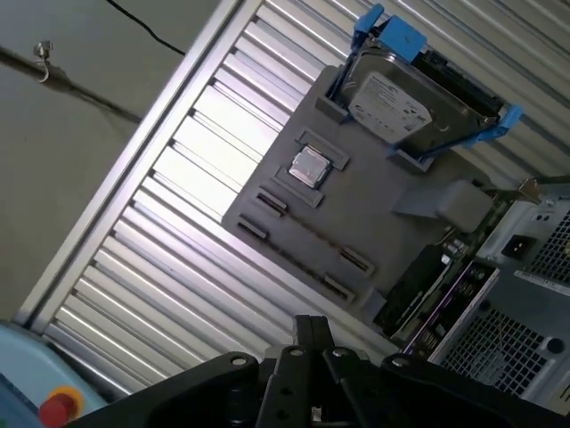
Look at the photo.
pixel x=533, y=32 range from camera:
36.9 cm
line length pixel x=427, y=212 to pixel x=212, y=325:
25.5 cm
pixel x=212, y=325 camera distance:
38.9 cm
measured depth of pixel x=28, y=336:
36.6 cm
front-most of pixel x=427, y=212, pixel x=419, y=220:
Pixel x=427, y=212
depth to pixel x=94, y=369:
39.3 cm
